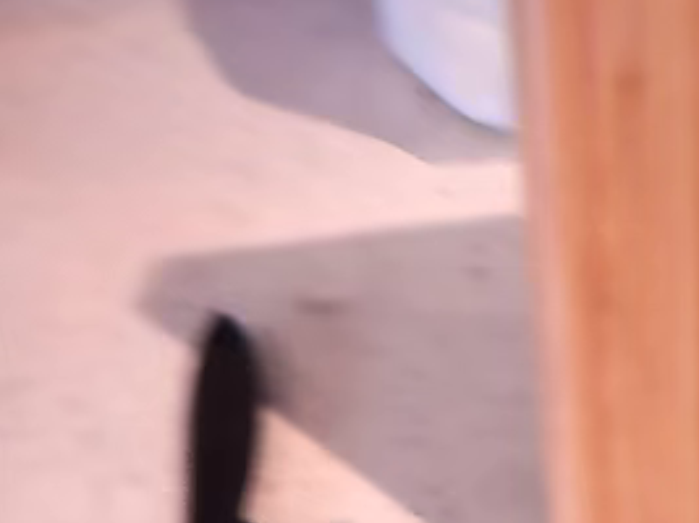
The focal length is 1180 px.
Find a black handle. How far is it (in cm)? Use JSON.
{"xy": [218, 458], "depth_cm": 36.2}
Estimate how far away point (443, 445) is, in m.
0.38
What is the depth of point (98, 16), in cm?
58.0
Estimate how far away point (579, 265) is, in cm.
25.3
